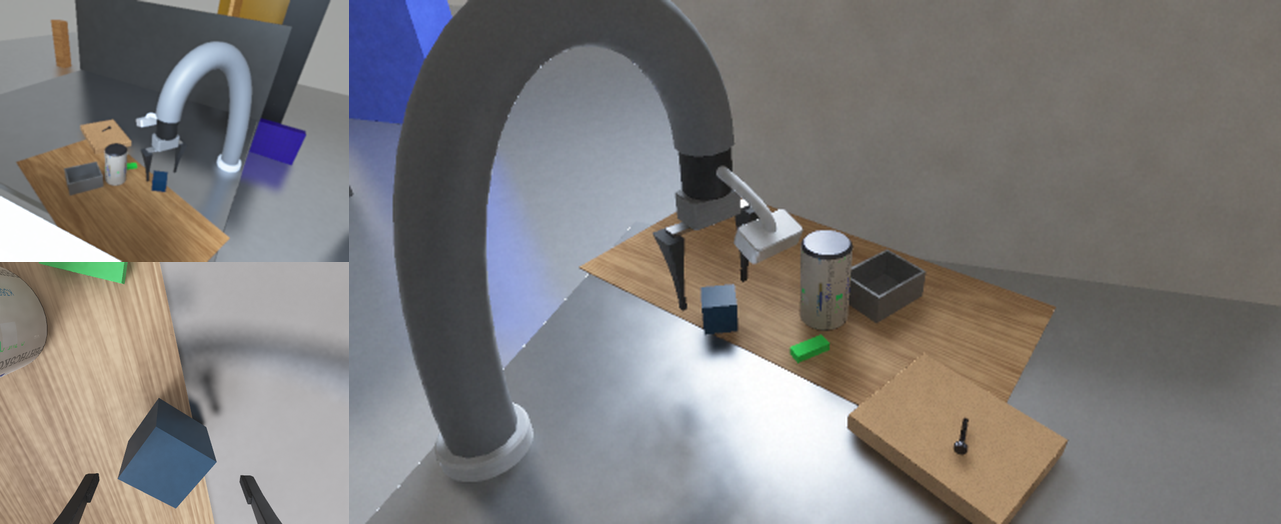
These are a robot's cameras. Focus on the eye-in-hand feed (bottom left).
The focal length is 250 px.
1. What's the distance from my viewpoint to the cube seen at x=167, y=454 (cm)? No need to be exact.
15
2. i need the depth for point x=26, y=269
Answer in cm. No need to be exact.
15
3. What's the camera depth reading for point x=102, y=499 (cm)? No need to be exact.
22
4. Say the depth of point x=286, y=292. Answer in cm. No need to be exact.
16
